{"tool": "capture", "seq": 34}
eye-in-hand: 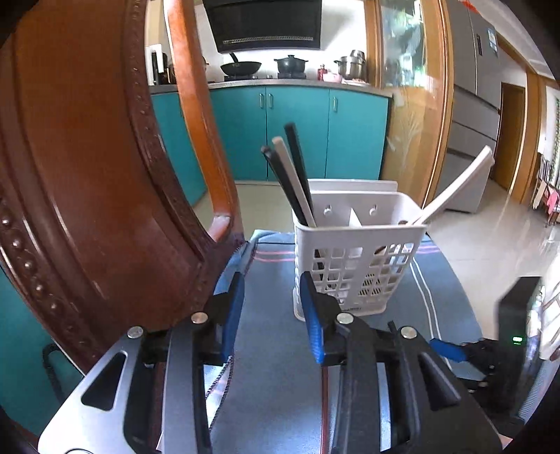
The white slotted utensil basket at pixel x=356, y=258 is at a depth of 8.2 inches.
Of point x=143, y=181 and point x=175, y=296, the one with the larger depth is point x=175, y=296.
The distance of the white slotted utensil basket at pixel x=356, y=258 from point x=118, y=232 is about 8.5 inches.
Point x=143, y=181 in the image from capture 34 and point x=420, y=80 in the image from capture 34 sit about 51.6 inches from each other.
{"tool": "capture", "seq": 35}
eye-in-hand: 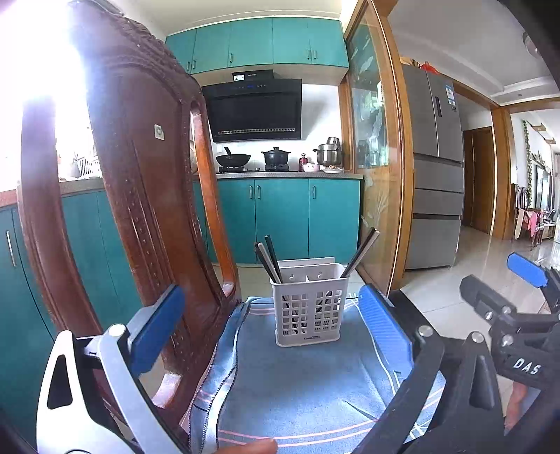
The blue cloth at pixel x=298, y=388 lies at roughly 11.2 inches from the camera.
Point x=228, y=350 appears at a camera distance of 14.7 inches.
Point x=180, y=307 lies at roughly 4.1 inches from the camera.
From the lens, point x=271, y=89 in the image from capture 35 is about 63.4 inches away.
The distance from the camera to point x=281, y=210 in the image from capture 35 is 66.4 inches.
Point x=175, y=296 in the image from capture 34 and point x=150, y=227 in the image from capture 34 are 2.6 inches apart.
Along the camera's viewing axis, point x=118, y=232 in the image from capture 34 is 4.9 inches out.
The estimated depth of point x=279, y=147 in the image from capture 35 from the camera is 79.4 inches.
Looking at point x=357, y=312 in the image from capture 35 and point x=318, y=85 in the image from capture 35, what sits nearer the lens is point x=357, y=312 in the image from capture 35.
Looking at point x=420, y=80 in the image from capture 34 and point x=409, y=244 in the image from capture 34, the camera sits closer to point x=409, y=244 in the image from capture 34.
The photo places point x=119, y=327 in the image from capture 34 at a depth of 4.3 inches.
